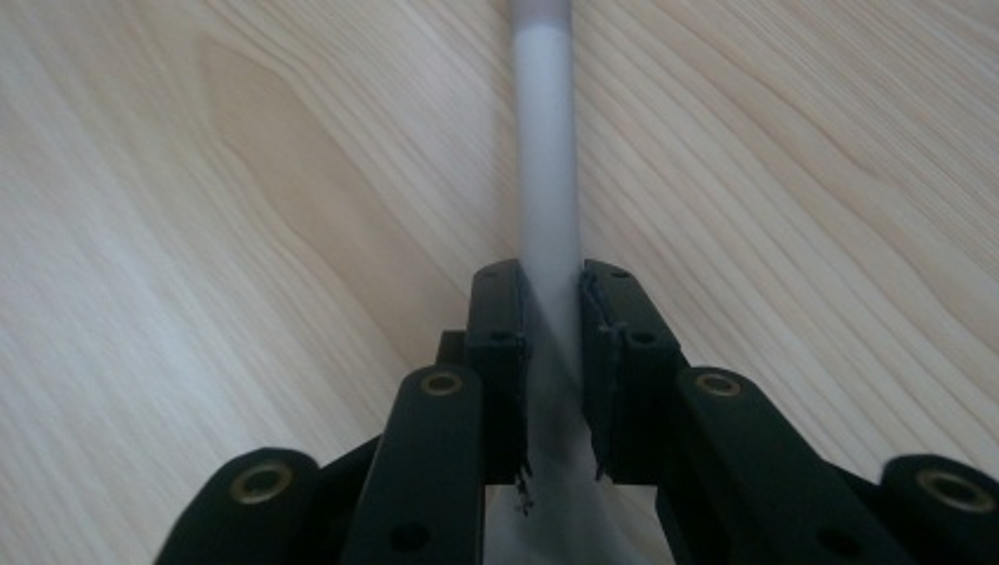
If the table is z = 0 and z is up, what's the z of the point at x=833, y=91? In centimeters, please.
It's 0.0 cm up.
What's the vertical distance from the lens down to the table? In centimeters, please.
It's 12.0 cm up.
